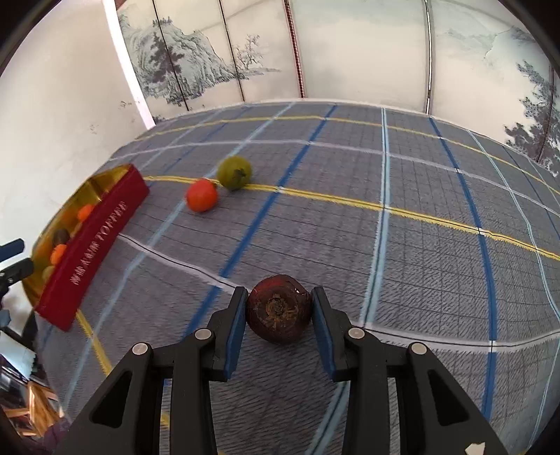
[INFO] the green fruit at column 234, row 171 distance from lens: 20.7 centimetres
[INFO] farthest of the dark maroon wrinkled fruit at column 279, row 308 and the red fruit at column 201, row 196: the red fruit
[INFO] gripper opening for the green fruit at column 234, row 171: 3.6 centimetres
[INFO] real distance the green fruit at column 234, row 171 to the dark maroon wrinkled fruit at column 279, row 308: 15.3 centimetres
